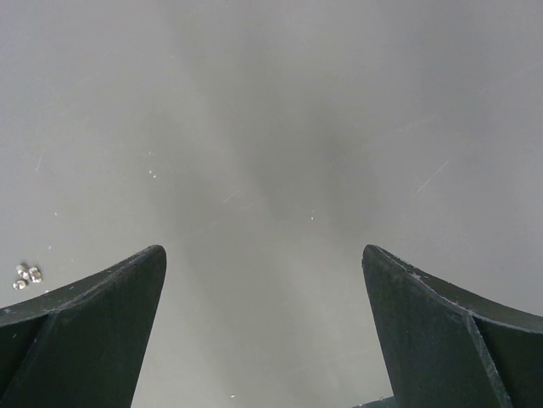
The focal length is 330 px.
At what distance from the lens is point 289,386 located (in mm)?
274

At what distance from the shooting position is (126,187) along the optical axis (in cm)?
28.0

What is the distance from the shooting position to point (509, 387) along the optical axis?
0.06 m

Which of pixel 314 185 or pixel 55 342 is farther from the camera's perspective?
pixel 314 185

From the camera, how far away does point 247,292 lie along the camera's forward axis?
26.9 centimetres

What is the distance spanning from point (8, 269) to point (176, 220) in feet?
0.65

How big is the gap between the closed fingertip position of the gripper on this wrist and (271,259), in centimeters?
11.3

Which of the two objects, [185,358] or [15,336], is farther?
[185,358]

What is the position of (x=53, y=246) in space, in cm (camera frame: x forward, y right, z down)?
(31.0, -20.5, 3.8)

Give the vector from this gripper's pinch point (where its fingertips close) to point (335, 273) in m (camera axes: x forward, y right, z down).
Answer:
(0.100, 0.052, 0.030)

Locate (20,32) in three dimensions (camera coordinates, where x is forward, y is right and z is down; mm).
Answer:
(281, -214, -149)

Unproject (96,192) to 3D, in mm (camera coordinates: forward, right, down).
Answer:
(288, -153, -12)

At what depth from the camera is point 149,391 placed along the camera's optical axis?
310 mm

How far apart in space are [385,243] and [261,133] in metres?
0.12

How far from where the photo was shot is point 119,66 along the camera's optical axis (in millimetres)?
264

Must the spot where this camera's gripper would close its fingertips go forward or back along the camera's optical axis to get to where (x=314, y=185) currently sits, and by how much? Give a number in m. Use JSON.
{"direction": "forward", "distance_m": 0.094}

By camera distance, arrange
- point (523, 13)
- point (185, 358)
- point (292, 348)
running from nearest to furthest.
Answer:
point (523, 13) < point (292, 348) < point (185, 358)

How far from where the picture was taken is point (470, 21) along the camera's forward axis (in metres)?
0.20

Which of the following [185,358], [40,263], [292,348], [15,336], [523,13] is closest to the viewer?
[15,336]

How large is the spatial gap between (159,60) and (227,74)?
5.7cm

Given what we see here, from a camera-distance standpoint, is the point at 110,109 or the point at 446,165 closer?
the point at 446,165

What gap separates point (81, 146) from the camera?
0.934 feet

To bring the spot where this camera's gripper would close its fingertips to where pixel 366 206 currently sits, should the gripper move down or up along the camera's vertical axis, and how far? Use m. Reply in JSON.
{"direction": "up", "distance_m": 0.020}

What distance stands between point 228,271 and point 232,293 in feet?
0.06

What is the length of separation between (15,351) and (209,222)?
0.20 m

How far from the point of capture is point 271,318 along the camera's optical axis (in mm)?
268
